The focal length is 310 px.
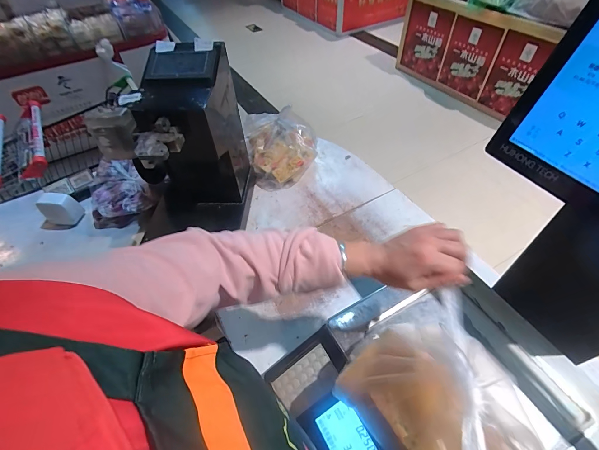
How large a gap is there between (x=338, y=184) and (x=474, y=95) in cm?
190.4

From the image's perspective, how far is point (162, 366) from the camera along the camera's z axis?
233mm

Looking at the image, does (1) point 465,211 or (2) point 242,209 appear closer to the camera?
(2) point 242,209

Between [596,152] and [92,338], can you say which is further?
[596,152]

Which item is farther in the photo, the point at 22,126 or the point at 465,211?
the point at 465,211

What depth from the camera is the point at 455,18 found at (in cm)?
201.0

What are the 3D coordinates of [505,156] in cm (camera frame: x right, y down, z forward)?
(27.3, -9.1, 40.7)

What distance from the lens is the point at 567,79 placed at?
1.119 feet

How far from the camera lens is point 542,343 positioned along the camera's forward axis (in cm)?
48.5

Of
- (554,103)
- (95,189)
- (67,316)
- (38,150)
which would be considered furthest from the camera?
(38,150)

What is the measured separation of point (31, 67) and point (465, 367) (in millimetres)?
2595

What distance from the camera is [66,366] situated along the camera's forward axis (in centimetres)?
18.5

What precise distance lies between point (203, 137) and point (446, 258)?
506 mm

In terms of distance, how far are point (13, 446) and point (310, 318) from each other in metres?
0.578

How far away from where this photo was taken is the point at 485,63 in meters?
2.034

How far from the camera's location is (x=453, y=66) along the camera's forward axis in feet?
7.268

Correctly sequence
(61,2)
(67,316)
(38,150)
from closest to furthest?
(67,316) → (38,150) → (61,2)

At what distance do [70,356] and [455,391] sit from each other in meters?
0.328

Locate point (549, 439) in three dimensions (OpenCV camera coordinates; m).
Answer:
(0.334, 0.286, 0.410)

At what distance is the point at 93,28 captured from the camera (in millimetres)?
2014

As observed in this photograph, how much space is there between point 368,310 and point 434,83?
8.026ft

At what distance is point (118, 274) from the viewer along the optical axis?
0.288m

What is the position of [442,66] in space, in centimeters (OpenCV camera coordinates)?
(106.7, -118.7, 229.3)
